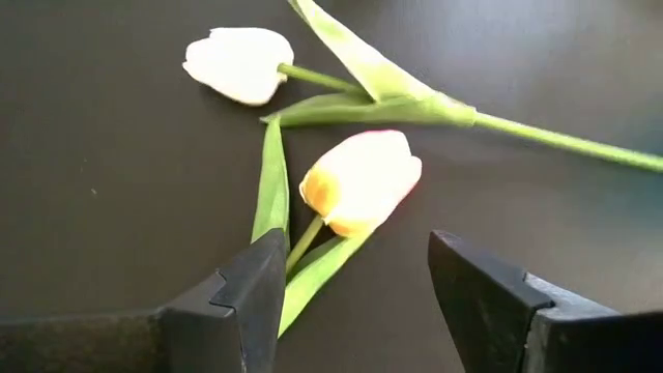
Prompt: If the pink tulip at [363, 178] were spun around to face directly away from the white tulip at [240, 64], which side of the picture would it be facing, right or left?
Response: Right

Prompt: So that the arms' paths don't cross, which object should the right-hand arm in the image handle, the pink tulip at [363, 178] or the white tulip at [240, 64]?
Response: The pink tulip

